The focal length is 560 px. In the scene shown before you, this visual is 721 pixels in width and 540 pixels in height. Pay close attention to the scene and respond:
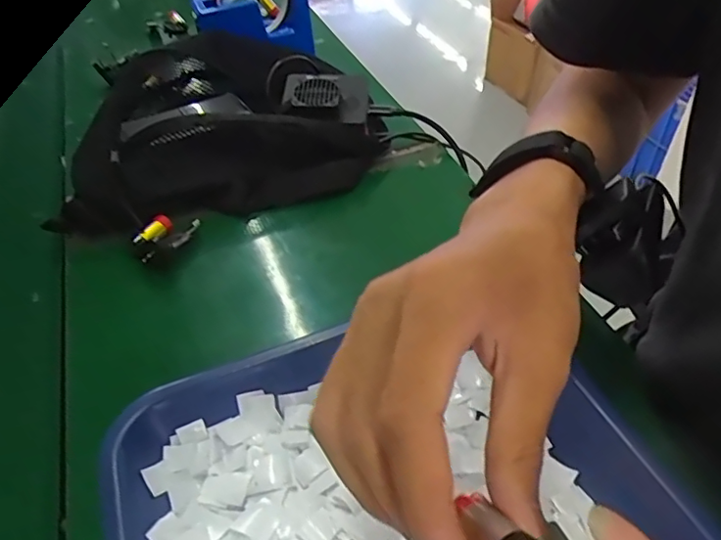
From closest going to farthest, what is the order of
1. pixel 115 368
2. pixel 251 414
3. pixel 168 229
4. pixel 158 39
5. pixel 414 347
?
pixel 414 347
pixel 251 414
pixel 115 368
pixel 168 229
pixel 158 39

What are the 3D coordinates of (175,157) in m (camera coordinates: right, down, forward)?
(-0.153, -0.094, 0.460)

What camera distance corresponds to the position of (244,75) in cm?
56.6

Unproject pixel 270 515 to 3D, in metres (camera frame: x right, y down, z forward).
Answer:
(-0.044, 0.119, 0.270)

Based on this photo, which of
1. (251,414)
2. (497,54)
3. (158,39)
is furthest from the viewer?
(497,54)

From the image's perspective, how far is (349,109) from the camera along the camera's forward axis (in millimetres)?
491

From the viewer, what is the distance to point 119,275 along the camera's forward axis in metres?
0.417

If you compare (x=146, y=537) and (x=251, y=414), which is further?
(x=251, y=414)

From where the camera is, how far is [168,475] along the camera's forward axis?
29.6cm

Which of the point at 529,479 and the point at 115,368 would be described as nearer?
the point at 529,479

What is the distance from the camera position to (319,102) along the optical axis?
0.483 m

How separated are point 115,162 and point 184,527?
0.974ft

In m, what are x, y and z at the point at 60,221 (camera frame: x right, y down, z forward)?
(-0.244, -0.039, 0.452)

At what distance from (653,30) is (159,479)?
0.339 metres

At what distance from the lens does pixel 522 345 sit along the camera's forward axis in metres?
0.185

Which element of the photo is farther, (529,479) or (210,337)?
(210,337)

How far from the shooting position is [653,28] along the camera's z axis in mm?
272

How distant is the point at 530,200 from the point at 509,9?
85.55 inches

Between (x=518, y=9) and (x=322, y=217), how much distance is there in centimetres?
198.8

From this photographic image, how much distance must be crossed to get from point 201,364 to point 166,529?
13.9 cm

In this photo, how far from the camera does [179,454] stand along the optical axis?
30.4cm

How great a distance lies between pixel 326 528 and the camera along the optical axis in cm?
26.4
